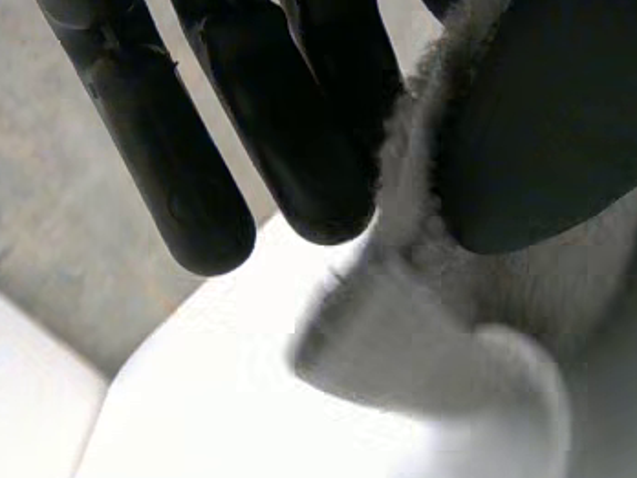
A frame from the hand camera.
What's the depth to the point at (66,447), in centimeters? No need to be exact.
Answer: 53 centimeters
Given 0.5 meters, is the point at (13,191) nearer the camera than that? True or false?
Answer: False
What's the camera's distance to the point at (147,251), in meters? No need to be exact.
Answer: 0.66 meters
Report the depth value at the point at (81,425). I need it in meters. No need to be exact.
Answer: 0.57 meters
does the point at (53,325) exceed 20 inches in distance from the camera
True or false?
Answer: True
